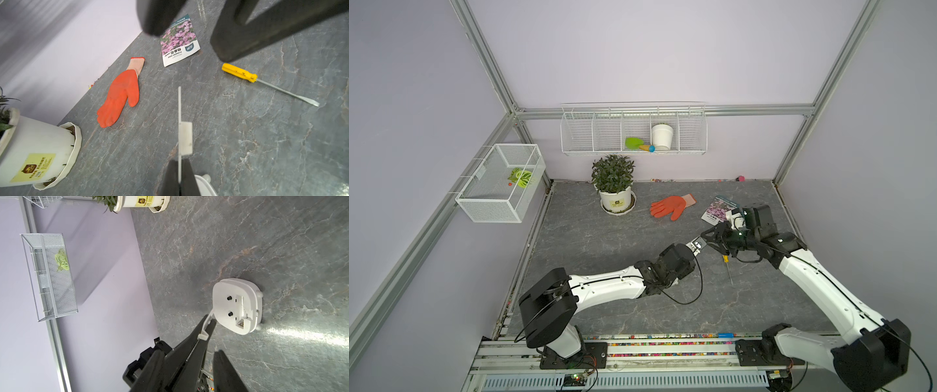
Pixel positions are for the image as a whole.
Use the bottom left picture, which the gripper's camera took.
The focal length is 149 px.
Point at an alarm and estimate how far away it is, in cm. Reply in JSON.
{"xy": [237, 305], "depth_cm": 26.9}
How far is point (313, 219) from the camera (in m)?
0.19
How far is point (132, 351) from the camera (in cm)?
71.0
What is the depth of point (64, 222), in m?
0.63
